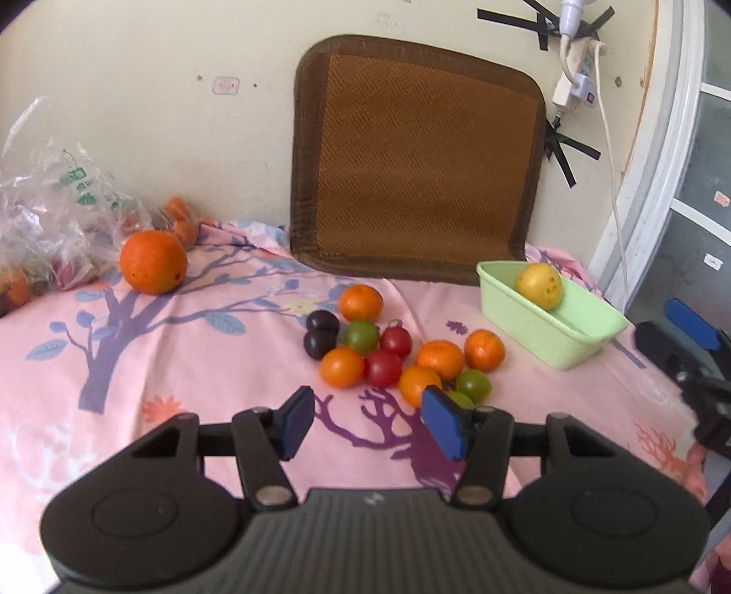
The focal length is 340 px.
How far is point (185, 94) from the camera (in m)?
0.33
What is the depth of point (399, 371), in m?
0.25
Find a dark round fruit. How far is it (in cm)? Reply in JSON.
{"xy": [318, 343], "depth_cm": 25.9}
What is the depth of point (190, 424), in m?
0.08
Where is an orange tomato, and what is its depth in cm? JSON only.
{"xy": [440, 355], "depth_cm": 25.9}
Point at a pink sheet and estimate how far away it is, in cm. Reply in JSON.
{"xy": [97, 363], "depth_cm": 19.9}
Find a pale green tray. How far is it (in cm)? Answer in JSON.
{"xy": [567, 335], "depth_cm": 28.8}
